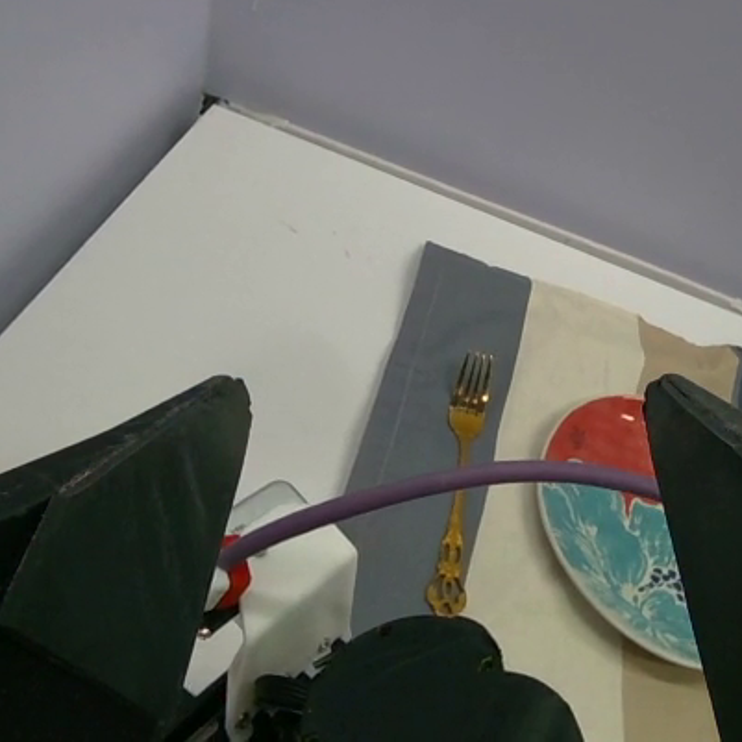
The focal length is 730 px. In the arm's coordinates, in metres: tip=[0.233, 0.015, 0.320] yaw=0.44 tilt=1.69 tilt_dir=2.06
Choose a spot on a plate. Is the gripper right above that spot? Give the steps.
Plate: pixel (611, 543)
Where the gripper would land: (301, 681)
Error right in the image ~ 0.217 m
Error up in the image ~ 0.162 m
Image right, in the arm's axes = (cos(yaw), sin(yaw)) = (cos(0.44), sin(0.44)) = (0.905, 0.426)
Image up, in the arm's axes = (-sin(yaw), cos(yaw)) = (-0.426, 0.905)
Move = error right * image right + error up * image up = 0.217 * (0.905, 0.426) + 0.162 * (-0.426, 0.905) = (0.127, 0.239) m
Goal = tip + move = (0.233, 0.015) + (0.127, 0.239) = (0.360, 0.254) m
Distance to move = sqrt(0.127**2 + 0.239**2) = 0.271 m
Lined up (within 0.02 m)? 0.271 >= 0.02, so no
